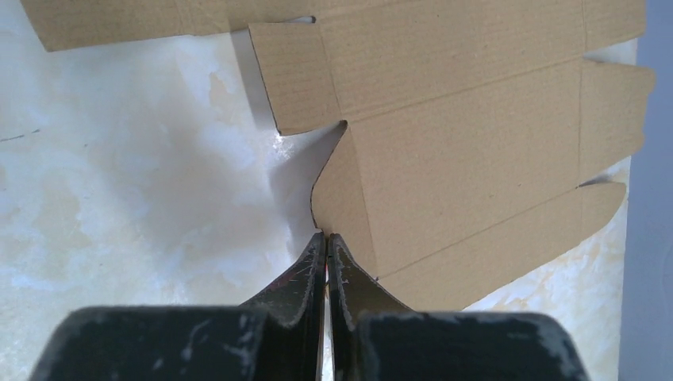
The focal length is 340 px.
Depth of pixel x=351, y=116 from the viewer (cm)? Round it. Digits only. 17
Pixel x=331, y=222 further away than pixel x=595, y=31? (yes/no) No.
Give me the depth of pixel x=159, y=312. Use cm. Round it. Digits only. 3
I want to know how far pixel x=282, y=263 is from the camera. Use cm. Round it. Digits only. 18
What's the 3D distance pixel x=331, y=222 to pixel x=275, y=253 (cm)? Round it. Digits only. 3
Checking: how far is pixel x=392, y=60 from my camera right now (cm)? Round it. Digits only. 17
Please give distance of pixel x=392, y=60 from pixel x=159, y=312. Use cm. Round it. Digits only. 17
